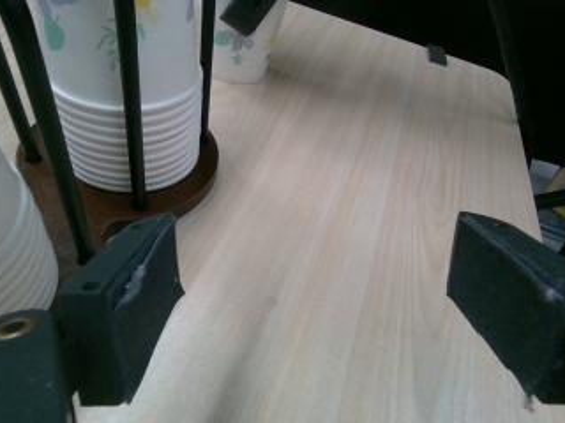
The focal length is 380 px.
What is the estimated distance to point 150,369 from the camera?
0.500 feet

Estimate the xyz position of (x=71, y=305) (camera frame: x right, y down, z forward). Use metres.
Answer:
(-0.035, 0.016, 0.063)

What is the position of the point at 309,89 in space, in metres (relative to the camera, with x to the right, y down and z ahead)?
(0.024, -0.107, 0.334)

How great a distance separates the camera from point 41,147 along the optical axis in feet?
0.669

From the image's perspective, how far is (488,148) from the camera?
33.1cm

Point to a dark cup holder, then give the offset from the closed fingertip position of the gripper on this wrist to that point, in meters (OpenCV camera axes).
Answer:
(166, 189), offset (-0.070, -0.019, 0.090)

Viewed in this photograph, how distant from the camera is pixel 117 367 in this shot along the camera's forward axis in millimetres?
67

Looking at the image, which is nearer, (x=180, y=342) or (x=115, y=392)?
(x=115, y=392)

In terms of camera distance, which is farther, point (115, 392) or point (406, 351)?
point (406, 351)

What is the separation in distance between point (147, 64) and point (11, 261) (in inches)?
3.46

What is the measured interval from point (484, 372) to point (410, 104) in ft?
0.807

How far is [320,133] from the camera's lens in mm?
291

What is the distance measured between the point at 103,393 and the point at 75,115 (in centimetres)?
13.2

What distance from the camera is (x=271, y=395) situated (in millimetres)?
156

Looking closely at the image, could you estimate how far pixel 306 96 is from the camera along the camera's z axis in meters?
0.325

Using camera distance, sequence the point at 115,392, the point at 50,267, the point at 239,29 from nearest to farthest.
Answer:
the point at 115,392, the point at 50,267, the point at 239,29

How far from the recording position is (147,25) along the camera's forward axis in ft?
0.470

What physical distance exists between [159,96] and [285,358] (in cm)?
12.7
